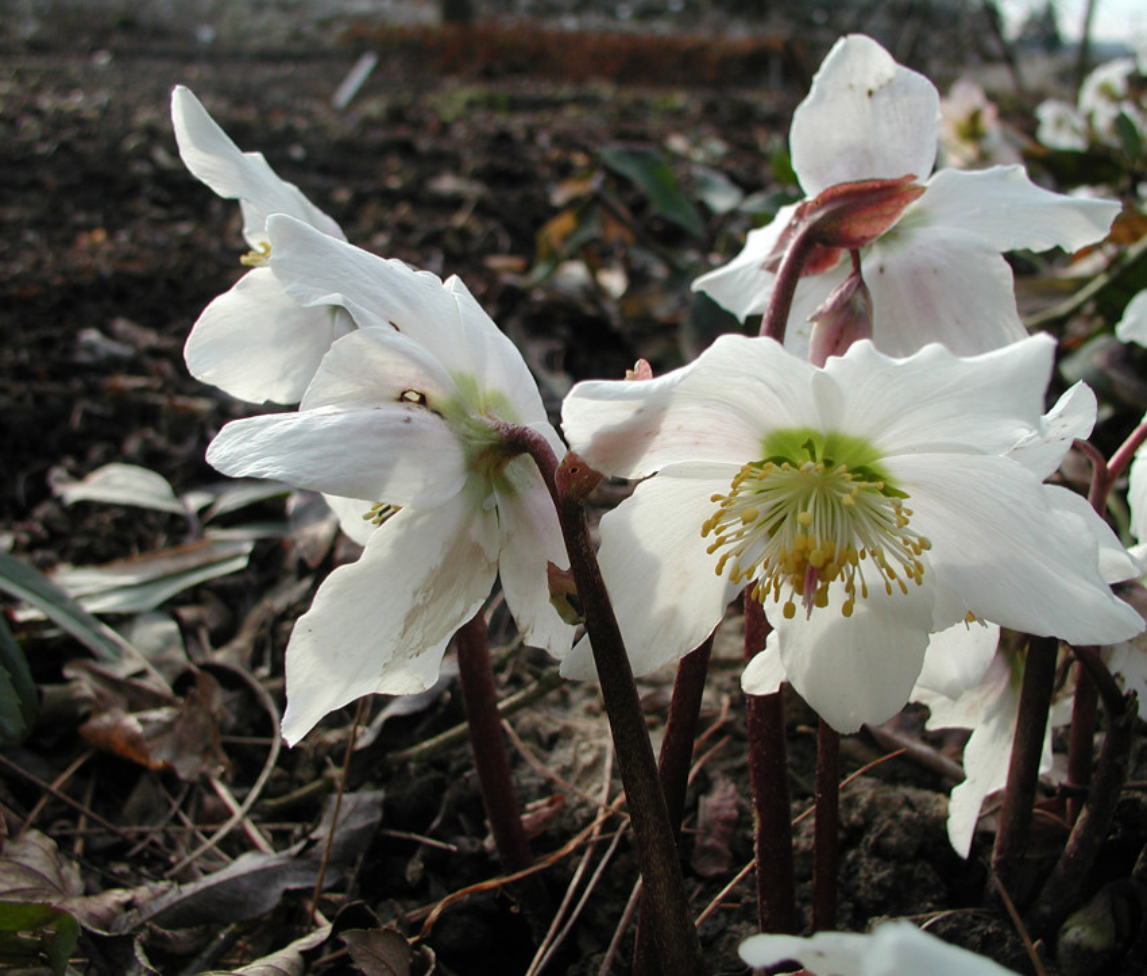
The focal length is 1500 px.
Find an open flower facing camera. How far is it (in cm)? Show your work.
Position in the image: (838, 510)
Edge pixels: (571, 446), (1130, 567)
Size in pixels = sqrt((1130 - 571)^2 + (567 - 446)^2) = 572 px
Real size: about 7.5 cm
Distance = focal length * real size / size in pixels = 1500 * 7.5 / 572 = 19.7 cm
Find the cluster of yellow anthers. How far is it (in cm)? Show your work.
Position in the image: (813, 533)
Edge pixels: (707, 520), (929, 547)
Size in pixels = sqrt((929 - 707)^2 + (547 - 520)^2) = 224 px
Real size: about 3.0 cm
Distance = focal length * real size / size in pixels = 1500 * 3.0 / 224 = 20.1 cm
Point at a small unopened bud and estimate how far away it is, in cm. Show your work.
Position in the image: (841, 320)
Edge pixels: (814, 365), (862, 278)
Size in pixels = sqrt((862 - 814)^2 + (365 - 278)^2) = 99 px
Real size: about 1.4 cm
Distance = focal length * real size / size in pixels = 1500 * 1.4 / 99 = 21.2 cm
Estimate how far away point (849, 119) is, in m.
0.238
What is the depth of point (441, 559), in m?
0.202
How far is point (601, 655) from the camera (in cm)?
18.8
